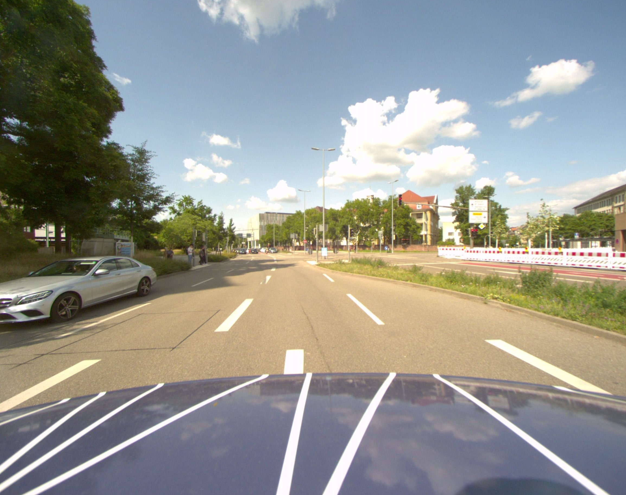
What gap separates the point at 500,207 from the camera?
76.0 metres

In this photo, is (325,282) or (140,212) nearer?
(325,282)

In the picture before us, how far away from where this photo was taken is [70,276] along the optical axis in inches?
288

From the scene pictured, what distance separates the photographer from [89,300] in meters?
6.15

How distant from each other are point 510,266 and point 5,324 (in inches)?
918

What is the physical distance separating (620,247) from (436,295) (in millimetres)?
33136

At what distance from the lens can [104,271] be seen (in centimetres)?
713

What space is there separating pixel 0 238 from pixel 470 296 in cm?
3289

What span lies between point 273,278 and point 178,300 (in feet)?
18.0

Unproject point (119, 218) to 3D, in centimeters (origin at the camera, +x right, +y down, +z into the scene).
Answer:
(-970, -146, 1229)

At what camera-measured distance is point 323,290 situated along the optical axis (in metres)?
9.07

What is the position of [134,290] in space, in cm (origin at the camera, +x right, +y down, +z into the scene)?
(-575, 138, 787)

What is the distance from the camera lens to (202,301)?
311 inches

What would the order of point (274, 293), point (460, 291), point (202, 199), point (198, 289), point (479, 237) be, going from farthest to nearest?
point (479, 237) → point (202, 199) → point (198, 289) → point (274, 293) → point (460, 291)

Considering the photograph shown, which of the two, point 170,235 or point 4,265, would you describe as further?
point 170,235

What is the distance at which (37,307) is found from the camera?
5146 millimetres

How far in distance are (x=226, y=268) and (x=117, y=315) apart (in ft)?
44.7

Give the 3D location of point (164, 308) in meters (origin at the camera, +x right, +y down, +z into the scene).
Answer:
(-4.38, 1.80, 7.22)

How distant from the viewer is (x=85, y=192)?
50.5ft

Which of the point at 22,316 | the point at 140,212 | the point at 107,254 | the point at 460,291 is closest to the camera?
the point at 22,316

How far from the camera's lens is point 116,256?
22075mm

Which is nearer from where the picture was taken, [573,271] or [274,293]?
[274,293]

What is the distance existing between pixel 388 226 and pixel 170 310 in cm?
7856
